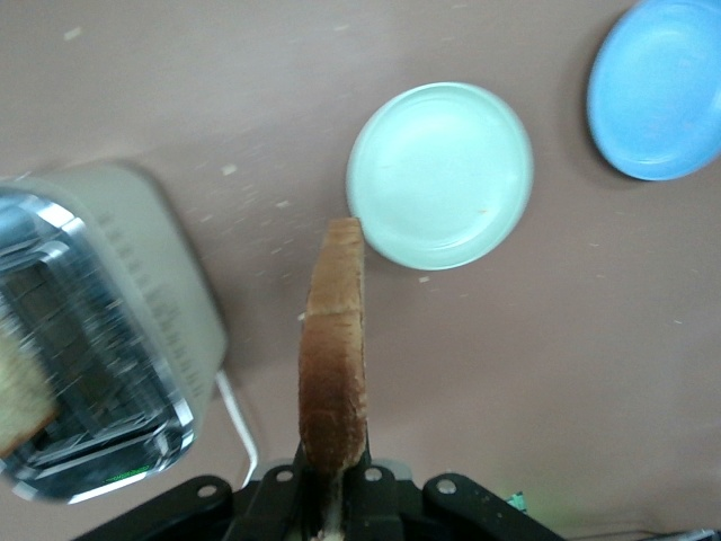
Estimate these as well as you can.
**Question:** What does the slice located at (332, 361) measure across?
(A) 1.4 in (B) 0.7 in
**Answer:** B

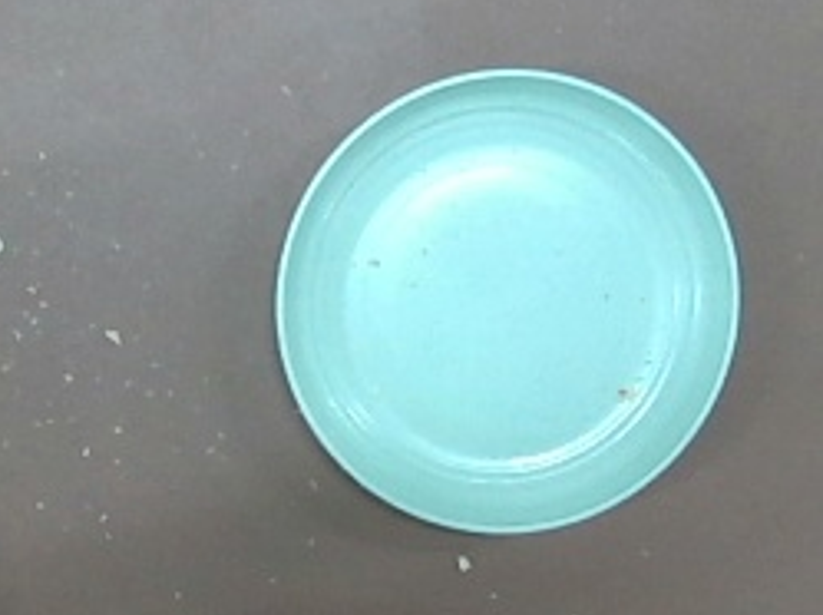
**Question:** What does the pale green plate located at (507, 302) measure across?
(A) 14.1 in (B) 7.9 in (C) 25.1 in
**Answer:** B

